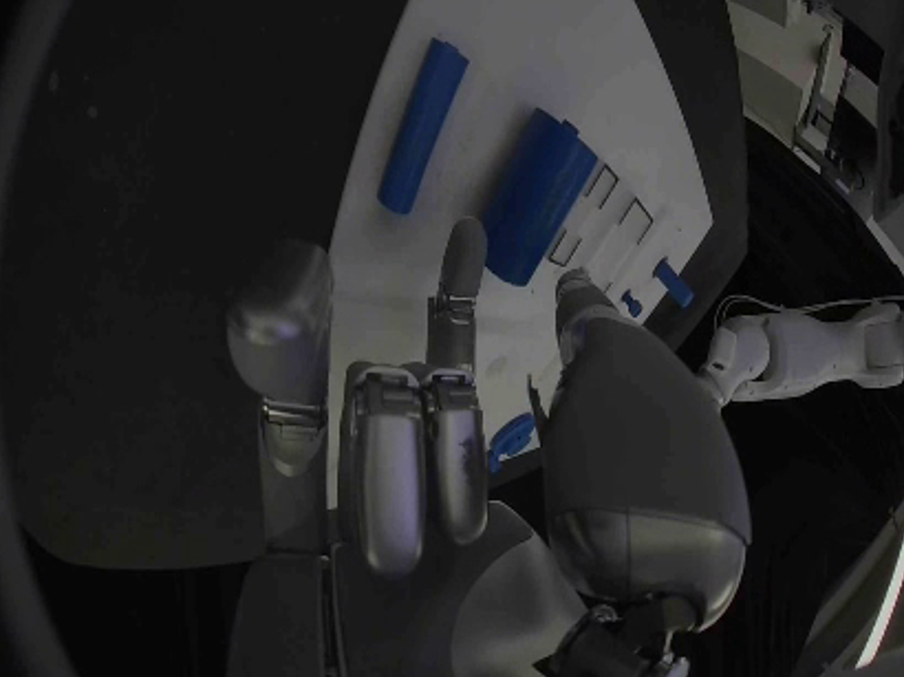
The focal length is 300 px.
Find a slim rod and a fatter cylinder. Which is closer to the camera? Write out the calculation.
Slim rod: pixel (420, 126), depth ≈ 8.9 cm
Fatter cylinder: pixel (541, 181), depth ≈ 11.3 cm
Compare the depths: 8.9 < 11.3
Answer: slim rod
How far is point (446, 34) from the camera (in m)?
0.09
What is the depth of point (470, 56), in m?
0.10
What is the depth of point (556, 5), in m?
0.09
